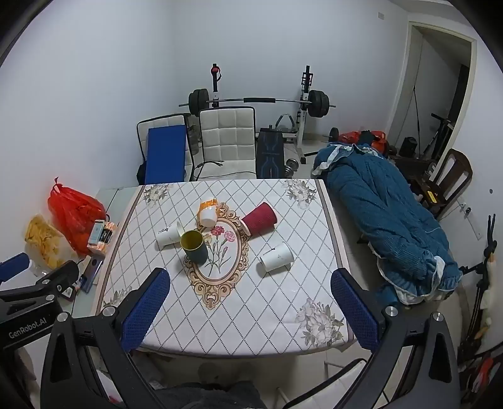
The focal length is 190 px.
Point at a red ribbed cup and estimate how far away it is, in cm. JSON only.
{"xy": [261, 219], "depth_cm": 63.2}
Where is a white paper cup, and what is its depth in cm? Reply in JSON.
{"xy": [280, 256], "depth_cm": 55.1}
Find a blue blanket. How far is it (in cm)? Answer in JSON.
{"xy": [409, 242], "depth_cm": 91.4}
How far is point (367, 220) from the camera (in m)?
1.17
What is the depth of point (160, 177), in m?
1.21
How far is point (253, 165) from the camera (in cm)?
141.5
